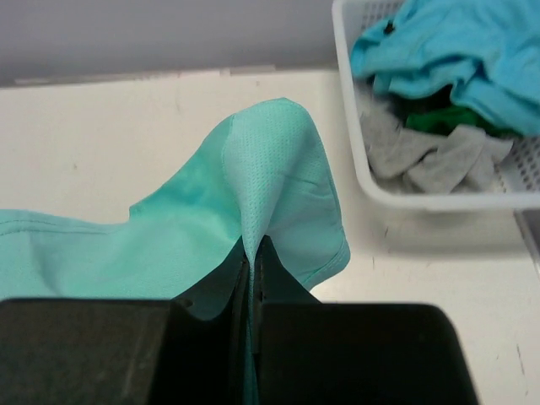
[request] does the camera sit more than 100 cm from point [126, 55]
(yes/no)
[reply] no
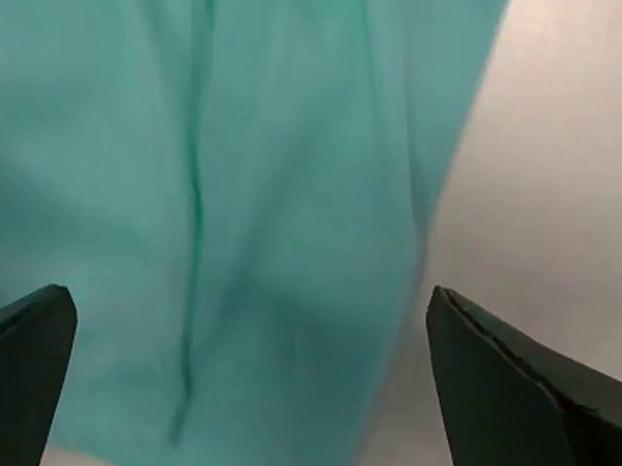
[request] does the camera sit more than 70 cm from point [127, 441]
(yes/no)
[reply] no
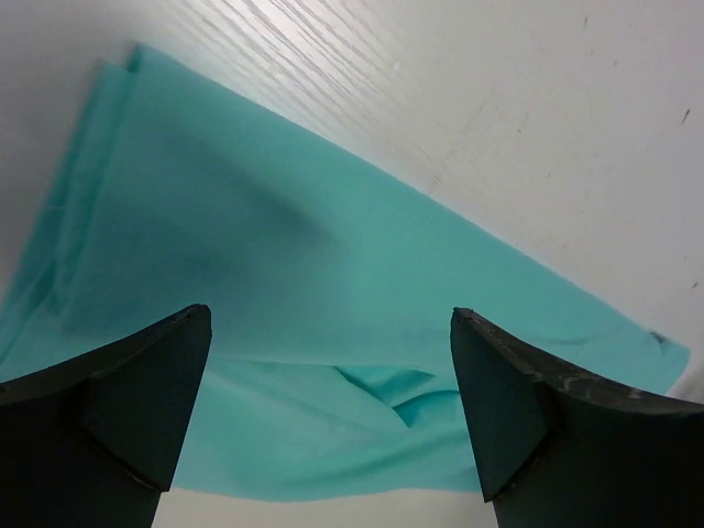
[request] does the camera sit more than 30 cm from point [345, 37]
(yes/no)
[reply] no
